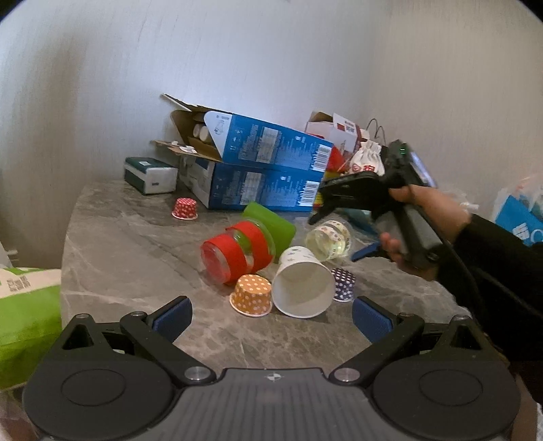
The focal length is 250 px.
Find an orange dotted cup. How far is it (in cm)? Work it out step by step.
Position in the image: (253, 293)
Opposite edges: (250, 274), (250, 316)
Size in the image = 316 − 274 = 42 px
True size ≈ 4.8 cm
Distance from the camera = focal length × true size / size in the image = 250 × 4.8 / 42 = 28.6 cm
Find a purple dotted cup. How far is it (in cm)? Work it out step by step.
Position in the image: (344, 283)
Opposite edges: (343, 269), (343, 302)
Size in the image = 302 − 269 = 33 px
True size ≈ 4.8 cm
Distance from the camera = focal length × true size / size in the image = 250 × 4.8 / 33 = 36.4 cm
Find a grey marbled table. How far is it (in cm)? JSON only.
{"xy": [135, 244], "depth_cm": 33.7}
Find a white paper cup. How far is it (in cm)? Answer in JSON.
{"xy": [302, 285], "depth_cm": 27.4}
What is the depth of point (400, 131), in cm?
97.0
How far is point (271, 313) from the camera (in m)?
0.283
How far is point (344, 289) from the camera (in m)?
0.335
